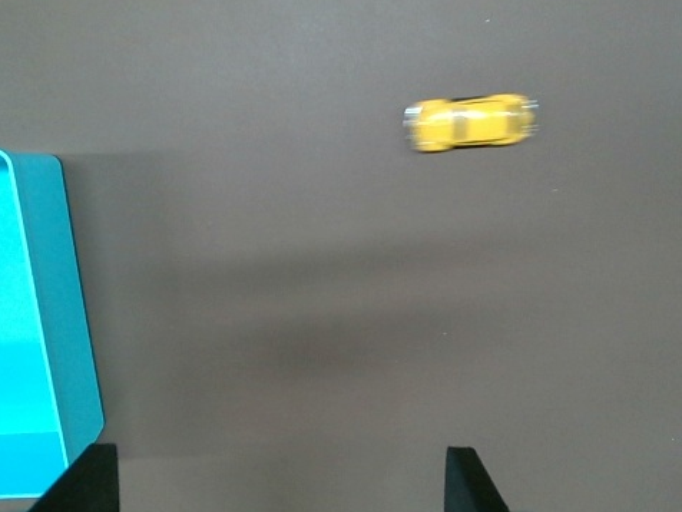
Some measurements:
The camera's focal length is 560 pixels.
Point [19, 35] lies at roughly 20.0 inches from the camera.
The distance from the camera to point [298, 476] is 24.7 inches.
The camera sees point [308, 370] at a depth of 23.5 inches.
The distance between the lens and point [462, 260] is 22.4 inches.
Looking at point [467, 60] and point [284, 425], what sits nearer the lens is point [467, 60].
